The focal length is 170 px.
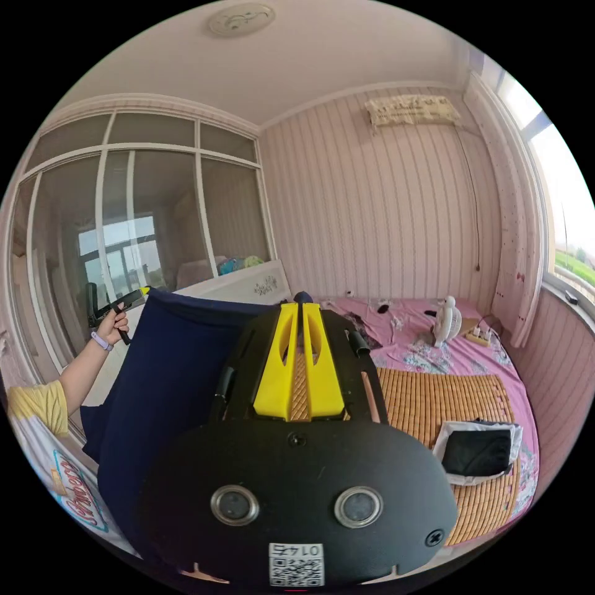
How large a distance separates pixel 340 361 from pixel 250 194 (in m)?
2.346

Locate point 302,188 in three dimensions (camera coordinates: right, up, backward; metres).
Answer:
(0.023, 1.330, -1.732)

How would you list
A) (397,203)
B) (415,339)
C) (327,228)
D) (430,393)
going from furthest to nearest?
(327,228) → (397,203) → (415,339) → (430,393)

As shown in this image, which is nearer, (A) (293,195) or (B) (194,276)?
(B) (194,276)

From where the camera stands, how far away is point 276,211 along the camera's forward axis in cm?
197.6

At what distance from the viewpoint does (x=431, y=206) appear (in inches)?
48.59

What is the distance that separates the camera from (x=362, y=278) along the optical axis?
1.832 metres

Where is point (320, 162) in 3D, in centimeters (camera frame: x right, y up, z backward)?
(22.7, 155.9, -153.3)

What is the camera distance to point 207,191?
4.577 ft

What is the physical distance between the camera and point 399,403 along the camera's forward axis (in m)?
0.609

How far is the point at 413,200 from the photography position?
1.295 m

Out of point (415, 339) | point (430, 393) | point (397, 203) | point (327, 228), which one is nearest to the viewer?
point (430, 393)

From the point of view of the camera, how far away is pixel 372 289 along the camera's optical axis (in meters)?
1.821

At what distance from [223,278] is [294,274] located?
96.3 centimetres

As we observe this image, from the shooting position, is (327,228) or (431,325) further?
(327,228)

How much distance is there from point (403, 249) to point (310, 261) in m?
1.050

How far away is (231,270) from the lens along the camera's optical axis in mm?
1713

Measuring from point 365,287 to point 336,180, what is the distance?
1216mm

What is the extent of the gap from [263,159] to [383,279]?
2.095 meters

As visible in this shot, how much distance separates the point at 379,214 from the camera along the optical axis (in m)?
1.506

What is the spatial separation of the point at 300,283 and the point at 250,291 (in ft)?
2.331

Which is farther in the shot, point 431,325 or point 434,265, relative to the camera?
point 434,265

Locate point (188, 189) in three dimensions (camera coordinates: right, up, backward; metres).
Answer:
(-1.041, 1.069, -1.208)
